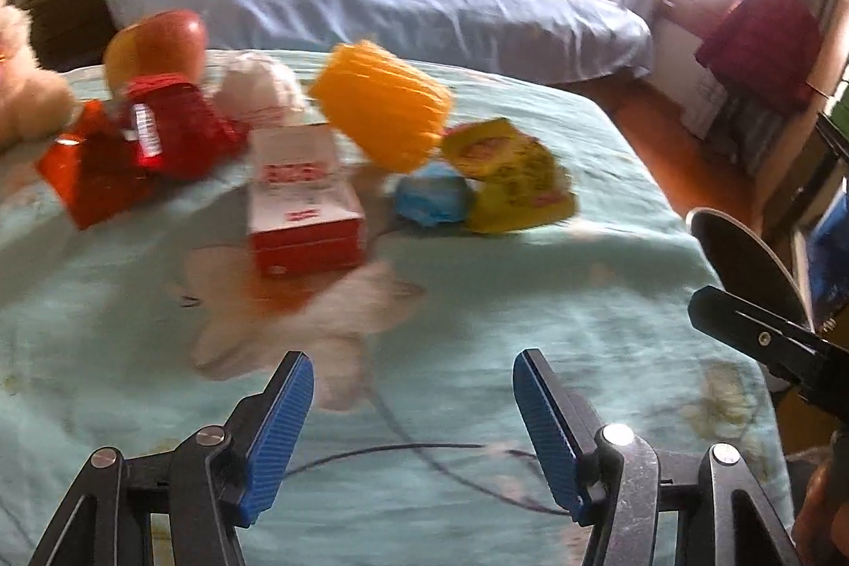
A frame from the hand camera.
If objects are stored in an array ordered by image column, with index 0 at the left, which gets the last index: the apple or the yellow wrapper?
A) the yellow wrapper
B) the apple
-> A)
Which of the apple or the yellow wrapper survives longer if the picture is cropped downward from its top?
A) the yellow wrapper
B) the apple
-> A)
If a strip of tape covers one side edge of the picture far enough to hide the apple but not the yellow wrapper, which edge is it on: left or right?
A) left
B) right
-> A)
